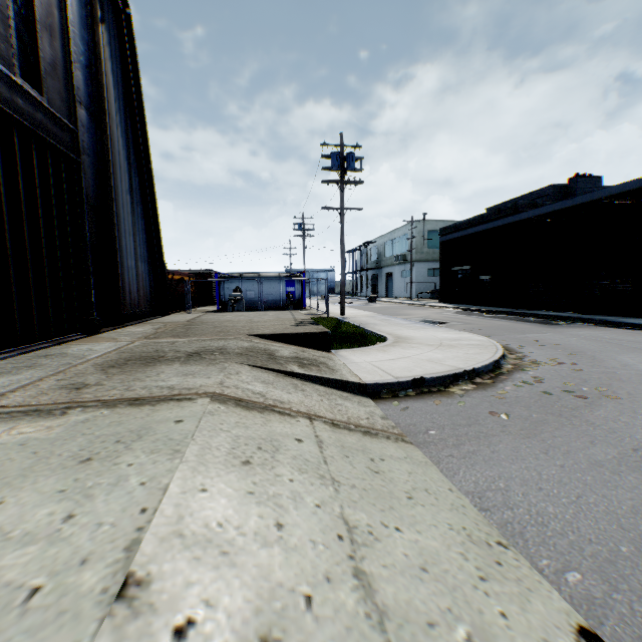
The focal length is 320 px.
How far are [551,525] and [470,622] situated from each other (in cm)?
138

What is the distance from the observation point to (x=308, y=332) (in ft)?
26.7

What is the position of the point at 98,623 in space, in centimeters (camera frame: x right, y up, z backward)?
(-73, -100, -106)

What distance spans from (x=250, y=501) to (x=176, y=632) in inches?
30.9

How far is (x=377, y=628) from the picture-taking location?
1325mm

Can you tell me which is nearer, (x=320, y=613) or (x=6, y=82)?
(x=320, y=613)

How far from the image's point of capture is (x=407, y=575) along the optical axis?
1.66 metres

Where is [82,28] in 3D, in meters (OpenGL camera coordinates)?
(-6.49, 7.97, -8.75)

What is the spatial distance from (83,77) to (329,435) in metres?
11.5

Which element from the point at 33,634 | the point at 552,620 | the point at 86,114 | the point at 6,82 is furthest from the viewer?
the point at 86,114

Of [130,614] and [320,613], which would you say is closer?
[130,614]

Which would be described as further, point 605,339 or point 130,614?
point 605,339

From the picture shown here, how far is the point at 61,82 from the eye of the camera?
747cm

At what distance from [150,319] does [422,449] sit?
11.6 meters

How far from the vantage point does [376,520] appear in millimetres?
2051

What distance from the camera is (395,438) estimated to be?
3668 millimetres

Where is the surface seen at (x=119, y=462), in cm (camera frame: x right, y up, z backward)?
(-129, -91, -205)

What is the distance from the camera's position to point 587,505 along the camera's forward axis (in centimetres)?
261

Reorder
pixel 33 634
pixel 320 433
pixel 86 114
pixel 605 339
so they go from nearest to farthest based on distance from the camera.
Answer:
1. pixel 33 634
2. pixel 320 433
3. pixel 86 114
4. pixel 605 339

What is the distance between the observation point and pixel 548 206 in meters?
17.6

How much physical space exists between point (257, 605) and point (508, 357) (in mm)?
8178

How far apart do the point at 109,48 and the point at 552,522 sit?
51.2 ft

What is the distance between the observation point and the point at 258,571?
56.2 inches
